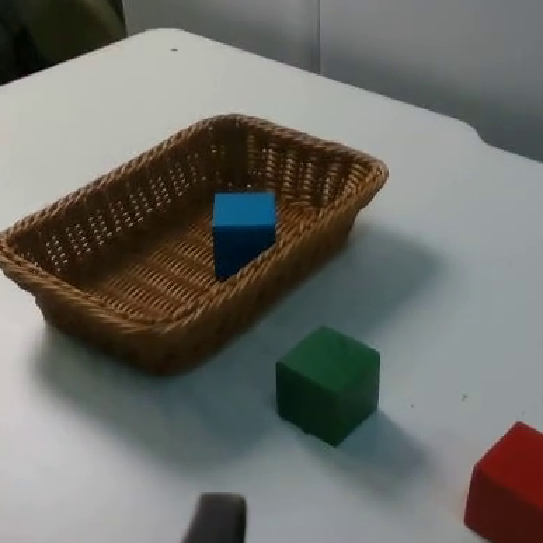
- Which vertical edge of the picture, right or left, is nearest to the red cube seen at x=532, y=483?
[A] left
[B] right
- [B] right
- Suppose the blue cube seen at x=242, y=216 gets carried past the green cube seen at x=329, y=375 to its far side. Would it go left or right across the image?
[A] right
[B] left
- [A] right
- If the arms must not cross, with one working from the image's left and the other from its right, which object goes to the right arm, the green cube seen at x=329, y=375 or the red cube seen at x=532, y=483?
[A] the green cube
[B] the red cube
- [B] the red cube
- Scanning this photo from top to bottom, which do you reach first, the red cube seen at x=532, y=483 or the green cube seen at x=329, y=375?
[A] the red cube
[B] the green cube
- [B] the green cube
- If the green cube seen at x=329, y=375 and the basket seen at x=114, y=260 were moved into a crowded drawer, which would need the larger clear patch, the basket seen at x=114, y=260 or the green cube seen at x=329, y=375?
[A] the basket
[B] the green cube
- [A] the basket
